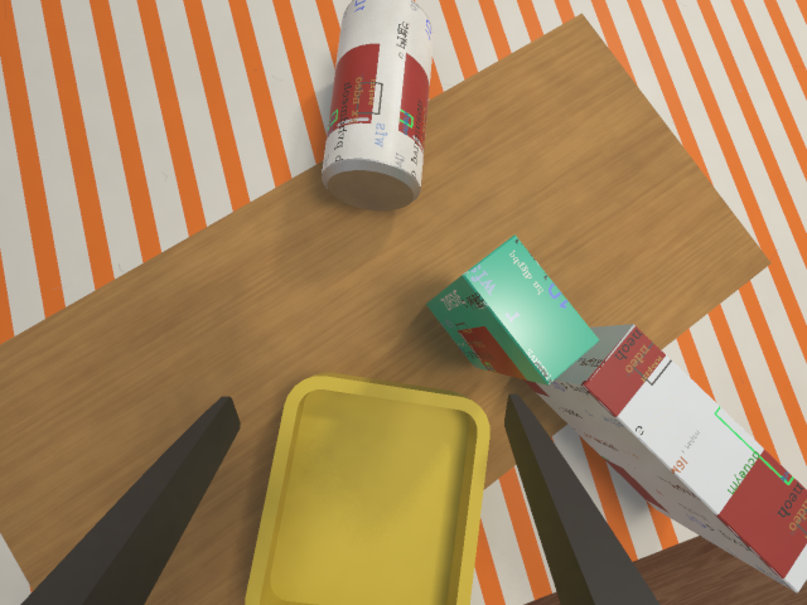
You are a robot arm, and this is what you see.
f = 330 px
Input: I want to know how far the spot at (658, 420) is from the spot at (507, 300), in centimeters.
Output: 10.5
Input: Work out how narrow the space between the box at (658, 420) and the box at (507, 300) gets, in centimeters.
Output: 1.9
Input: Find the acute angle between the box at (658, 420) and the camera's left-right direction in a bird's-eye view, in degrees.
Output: 44
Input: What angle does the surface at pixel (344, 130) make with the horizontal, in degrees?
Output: 33
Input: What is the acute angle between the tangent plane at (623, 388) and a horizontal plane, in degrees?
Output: 0
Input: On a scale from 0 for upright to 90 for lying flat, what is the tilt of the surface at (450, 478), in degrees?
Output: 90
